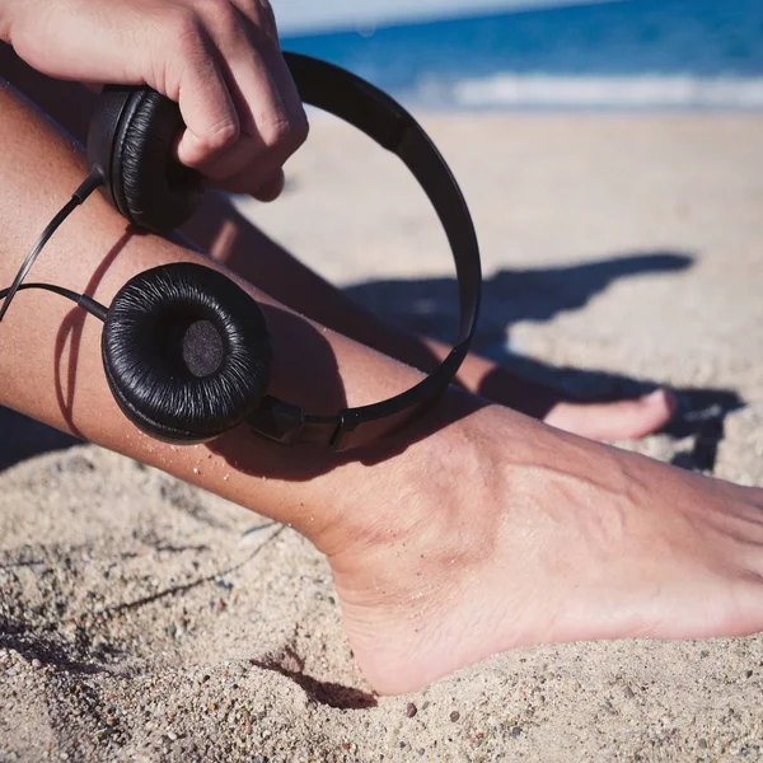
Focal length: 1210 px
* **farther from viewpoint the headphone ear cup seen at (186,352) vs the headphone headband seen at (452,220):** The headphone headband
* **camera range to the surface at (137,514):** 60.7 centimetres
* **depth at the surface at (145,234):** 46.8 centimetres
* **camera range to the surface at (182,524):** 60.3 centimetres
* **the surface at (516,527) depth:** 50.5 centimetres
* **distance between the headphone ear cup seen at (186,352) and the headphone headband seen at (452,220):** 17.1 centimetres
